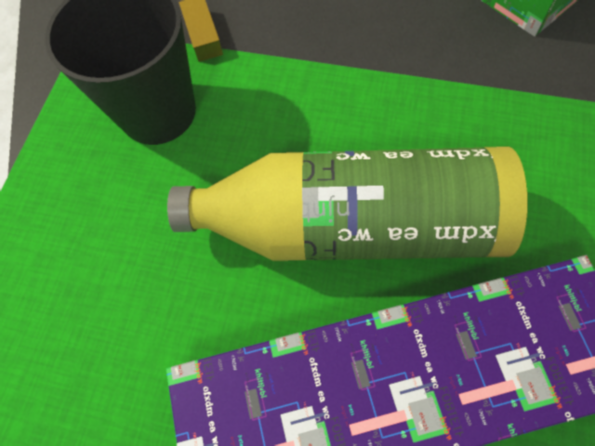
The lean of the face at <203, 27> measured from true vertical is 90°.
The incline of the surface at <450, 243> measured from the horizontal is 69°.
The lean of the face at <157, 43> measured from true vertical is 8°.
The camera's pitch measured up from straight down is 23°.
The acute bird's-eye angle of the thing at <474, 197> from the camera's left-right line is 0°.
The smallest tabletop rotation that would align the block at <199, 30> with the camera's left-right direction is 72°.
